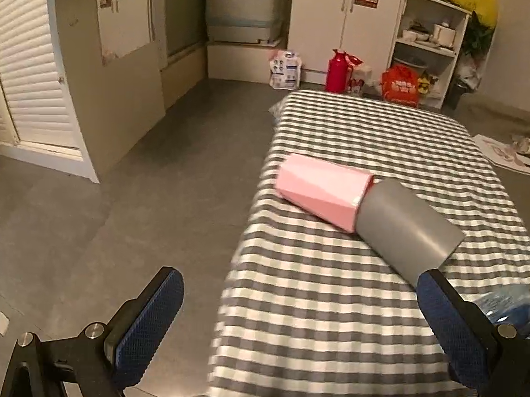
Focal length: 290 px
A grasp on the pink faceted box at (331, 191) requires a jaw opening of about 5 cm.
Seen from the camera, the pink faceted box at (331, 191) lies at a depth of 28 cm.
